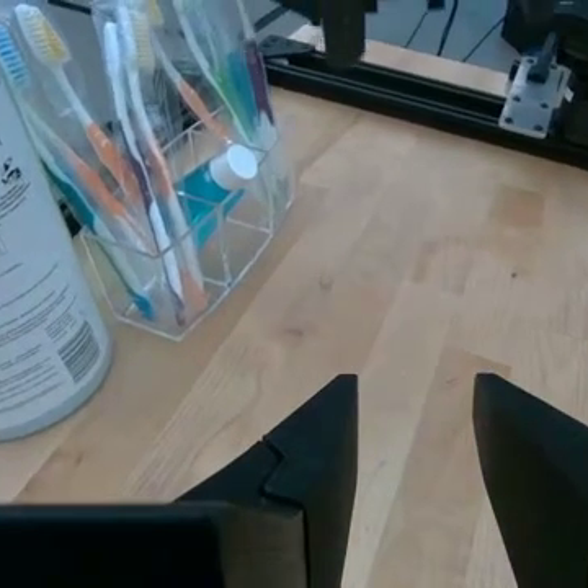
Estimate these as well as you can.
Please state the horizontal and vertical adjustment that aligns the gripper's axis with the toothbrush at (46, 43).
The sideways and vertical offset from the gripper's axis to the toothbrush at (46, 43) is 0.175 m to the left and 0.087 m up.

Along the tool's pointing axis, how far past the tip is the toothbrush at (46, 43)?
In the gripper's forward direction, the gap from the tips to the toothbrush at (46, 43) measures 0.200 m.

